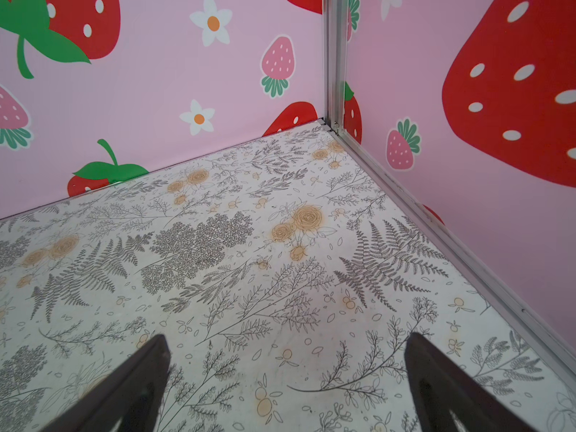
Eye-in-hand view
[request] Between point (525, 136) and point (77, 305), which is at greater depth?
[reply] point (77, 305)
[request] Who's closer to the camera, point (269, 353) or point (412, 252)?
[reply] point (269, 353)
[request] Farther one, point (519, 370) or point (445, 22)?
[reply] point (445, 22)
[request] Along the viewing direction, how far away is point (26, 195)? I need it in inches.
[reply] 17.7 inches
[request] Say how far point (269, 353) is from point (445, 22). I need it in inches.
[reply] 14.5 inches
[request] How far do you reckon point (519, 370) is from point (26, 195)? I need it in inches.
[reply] 29.3 inches
